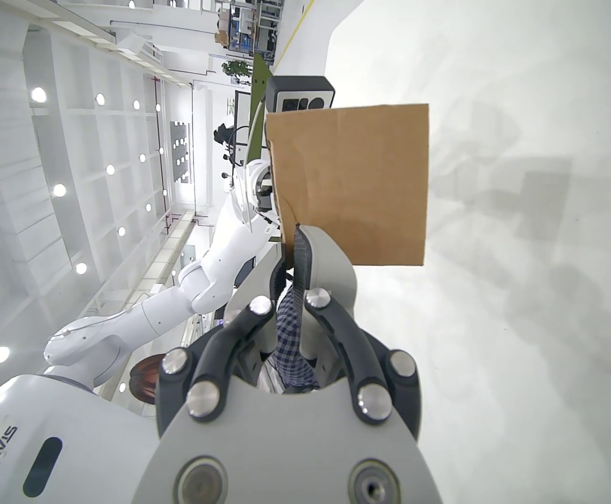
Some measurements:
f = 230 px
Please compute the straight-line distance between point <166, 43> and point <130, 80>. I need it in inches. 60.7
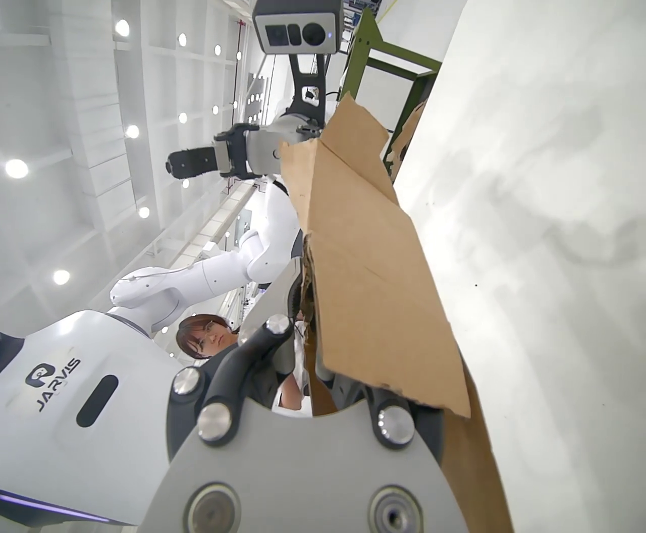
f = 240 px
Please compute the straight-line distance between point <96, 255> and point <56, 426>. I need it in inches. 195.8
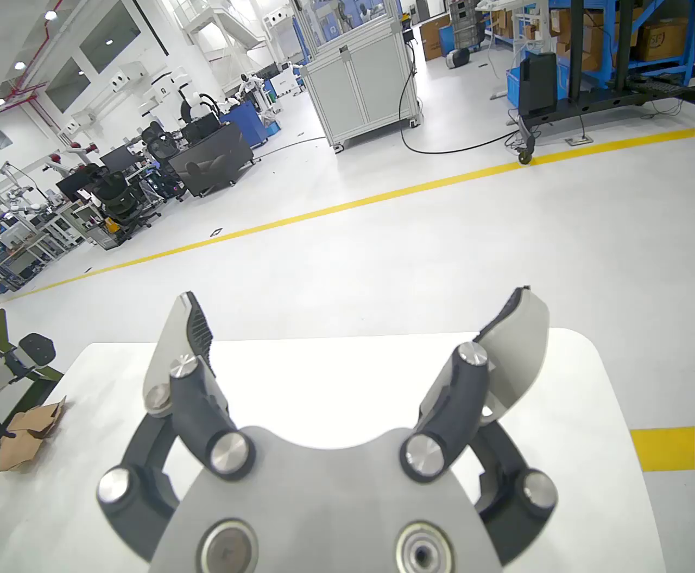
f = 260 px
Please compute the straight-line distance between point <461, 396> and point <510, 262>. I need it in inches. 47.1
